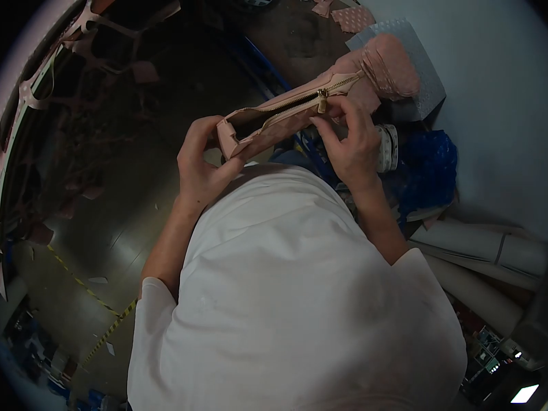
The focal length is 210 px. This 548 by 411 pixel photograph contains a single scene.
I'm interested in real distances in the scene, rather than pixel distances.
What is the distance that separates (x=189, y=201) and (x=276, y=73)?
0.643 meters

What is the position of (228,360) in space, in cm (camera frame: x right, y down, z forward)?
(-3.7, 11.8, 12.7)

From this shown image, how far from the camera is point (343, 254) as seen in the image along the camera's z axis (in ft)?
0.668

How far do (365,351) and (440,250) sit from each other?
4.292 ft

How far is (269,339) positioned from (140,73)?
0.866m

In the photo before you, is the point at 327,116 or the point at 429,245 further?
the point at 429,245

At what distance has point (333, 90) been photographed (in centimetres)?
24.2

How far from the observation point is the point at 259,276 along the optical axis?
0.596 ft

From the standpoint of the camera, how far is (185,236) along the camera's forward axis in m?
0.306

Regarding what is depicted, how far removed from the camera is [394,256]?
315 millimetres

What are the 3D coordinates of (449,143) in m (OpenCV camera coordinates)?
(0.746, -0.282, 0.637)

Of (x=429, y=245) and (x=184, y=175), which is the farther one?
(x=429, y=245)

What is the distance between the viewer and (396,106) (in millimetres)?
733

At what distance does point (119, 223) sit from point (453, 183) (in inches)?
80.44

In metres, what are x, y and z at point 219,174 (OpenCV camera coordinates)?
(-0.074, -0.041, 0.273)

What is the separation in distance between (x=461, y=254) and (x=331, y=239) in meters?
1.351

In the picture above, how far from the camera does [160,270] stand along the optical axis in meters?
0.292

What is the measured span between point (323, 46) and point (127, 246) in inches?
69.54

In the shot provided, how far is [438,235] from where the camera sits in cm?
99.0

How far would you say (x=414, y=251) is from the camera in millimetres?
281
